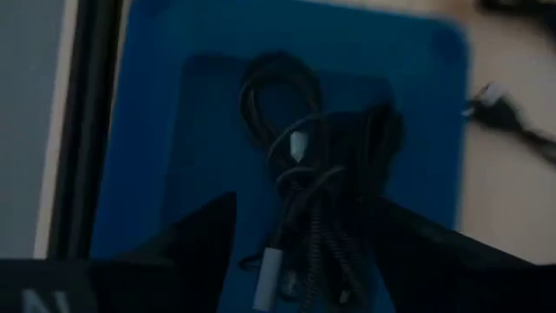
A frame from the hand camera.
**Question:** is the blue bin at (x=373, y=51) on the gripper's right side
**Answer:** yes

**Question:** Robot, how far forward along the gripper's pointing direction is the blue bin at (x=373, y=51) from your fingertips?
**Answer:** Something like 10.8cm.

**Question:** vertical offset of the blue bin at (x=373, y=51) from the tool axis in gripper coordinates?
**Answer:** Go 5.9cm up.

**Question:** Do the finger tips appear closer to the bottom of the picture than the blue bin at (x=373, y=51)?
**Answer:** Yes.

